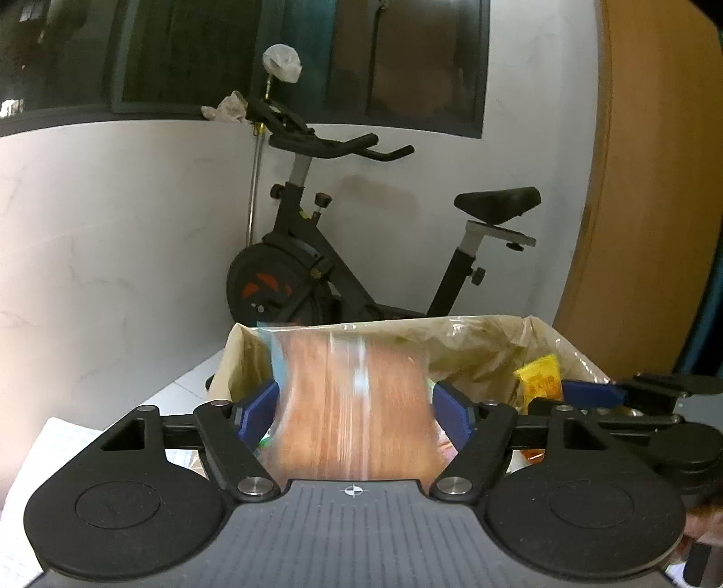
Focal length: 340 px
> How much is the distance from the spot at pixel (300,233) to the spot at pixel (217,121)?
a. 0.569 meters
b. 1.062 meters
a
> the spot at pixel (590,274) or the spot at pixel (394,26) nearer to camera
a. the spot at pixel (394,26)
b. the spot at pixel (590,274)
b
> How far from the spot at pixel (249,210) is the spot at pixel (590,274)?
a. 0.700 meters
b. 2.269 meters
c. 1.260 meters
c
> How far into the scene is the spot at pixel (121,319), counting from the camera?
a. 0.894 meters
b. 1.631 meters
a
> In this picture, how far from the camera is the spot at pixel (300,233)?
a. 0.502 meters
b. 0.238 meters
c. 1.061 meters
c
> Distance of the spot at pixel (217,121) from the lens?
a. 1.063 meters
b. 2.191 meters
a
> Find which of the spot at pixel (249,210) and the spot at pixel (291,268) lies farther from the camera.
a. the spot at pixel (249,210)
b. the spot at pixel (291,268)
a
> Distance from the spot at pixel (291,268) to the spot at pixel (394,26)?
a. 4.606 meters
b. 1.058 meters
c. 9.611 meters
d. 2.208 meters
b
